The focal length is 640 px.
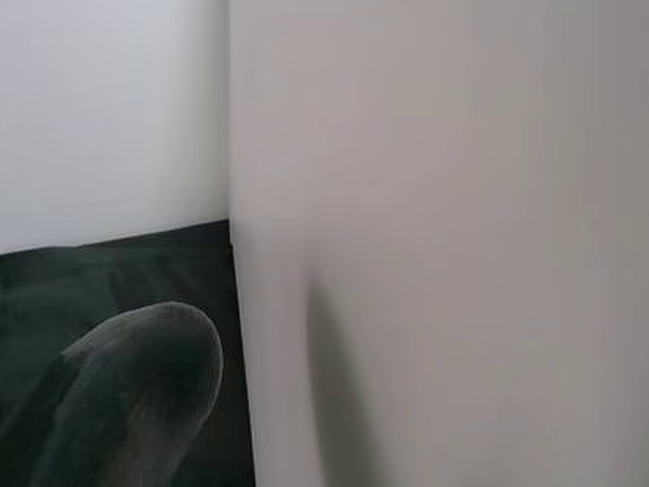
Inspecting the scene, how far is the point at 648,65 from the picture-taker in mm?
61

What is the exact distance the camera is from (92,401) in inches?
2.61

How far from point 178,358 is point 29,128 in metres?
0.445

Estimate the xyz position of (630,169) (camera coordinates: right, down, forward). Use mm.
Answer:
(31, -7, 64)

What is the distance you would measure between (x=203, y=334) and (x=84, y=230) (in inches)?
18.15

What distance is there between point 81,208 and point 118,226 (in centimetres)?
3.2

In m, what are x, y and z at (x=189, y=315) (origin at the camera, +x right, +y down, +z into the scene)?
(-0.019, 0.010, 0.092)

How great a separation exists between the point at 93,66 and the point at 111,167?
7.4 centimetres

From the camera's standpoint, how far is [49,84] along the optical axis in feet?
1.530

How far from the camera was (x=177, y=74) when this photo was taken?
0.500 meters

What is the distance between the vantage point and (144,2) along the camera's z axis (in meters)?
0.471

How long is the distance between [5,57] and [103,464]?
457mm

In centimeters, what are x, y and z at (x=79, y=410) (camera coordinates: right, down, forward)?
(-2.5, 1.7, 6.4)

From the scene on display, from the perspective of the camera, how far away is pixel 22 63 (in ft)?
1.492

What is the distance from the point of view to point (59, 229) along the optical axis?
50.4cm

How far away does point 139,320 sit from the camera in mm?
91

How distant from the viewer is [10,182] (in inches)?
18.78
